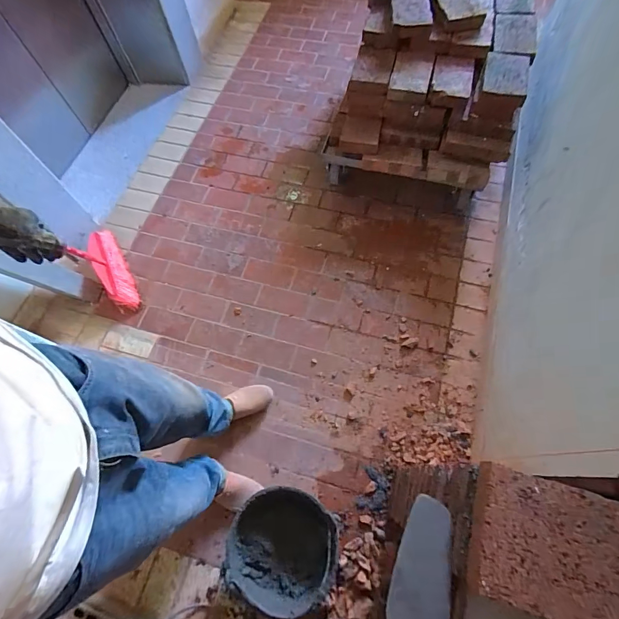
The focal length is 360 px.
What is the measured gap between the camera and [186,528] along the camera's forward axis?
108.7 cm

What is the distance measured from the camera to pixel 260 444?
117.4 cm

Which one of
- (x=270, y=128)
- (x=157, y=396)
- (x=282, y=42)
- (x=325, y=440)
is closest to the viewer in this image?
(x=157, y=396)

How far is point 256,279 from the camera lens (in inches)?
55.23

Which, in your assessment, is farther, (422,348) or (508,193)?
(508,193)

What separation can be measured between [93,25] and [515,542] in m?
2.102

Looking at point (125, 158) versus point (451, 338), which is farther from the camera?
point (125, 158)

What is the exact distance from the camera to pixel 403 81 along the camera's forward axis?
1.253 metres

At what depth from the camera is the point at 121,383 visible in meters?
0.575

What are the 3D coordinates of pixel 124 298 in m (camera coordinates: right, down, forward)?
(-0.678, -0.041, 1.331)

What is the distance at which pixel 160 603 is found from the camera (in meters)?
1.007

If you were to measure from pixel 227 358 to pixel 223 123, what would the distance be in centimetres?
110.5

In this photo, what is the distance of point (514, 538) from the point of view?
40.8 cm

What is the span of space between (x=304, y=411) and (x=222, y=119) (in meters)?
1.359

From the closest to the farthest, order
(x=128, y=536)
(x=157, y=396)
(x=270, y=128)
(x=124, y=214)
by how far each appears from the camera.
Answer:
(x=128, y=536) → (x=157, y=396) → (x=124, y=214) → (x=270, y=128)

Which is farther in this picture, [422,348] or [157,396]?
[422,348]

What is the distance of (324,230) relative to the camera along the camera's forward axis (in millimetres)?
1482

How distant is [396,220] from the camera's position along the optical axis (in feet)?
4.830

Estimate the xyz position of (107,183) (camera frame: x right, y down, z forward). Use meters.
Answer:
(-0.909, -0.566, 1.630)

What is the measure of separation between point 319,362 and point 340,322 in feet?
0.552

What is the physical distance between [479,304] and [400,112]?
73.7 cm

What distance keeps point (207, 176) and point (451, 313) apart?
1158 millimetres

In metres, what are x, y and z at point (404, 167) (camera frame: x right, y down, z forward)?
(0.339, -0.505, 1.295)
